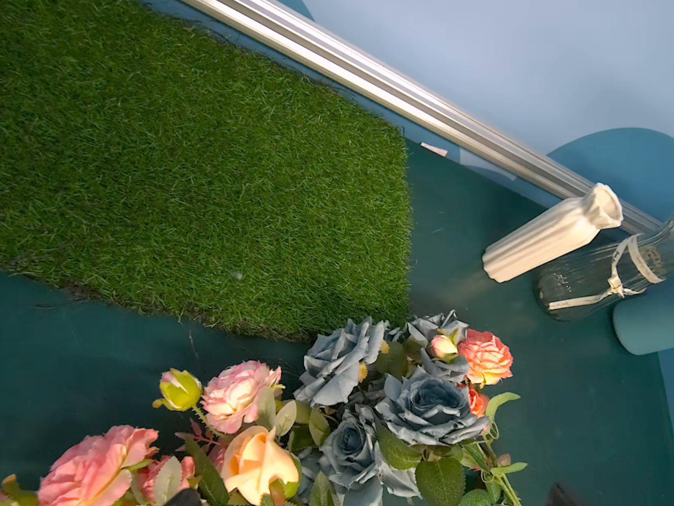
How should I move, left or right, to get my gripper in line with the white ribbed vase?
Right
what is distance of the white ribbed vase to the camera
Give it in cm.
~41.3 centimeters
